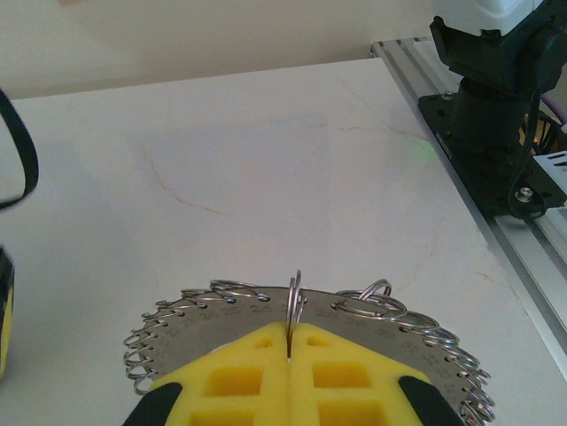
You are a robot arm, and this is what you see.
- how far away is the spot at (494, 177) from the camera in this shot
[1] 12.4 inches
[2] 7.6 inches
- 1
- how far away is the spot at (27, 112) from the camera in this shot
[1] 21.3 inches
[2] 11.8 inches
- 1
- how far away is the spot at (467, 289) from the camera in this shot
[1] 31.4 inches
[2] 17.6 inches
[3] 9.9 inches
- 3
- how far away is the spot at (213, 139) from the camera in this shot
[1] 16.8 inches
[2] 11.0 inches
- 1
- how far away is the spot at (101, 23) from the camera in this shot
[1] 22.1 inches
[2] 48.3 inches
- 1
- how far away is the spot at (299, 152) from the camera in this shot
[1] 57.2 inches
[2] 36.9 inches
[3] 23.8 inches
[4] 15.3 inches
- 4
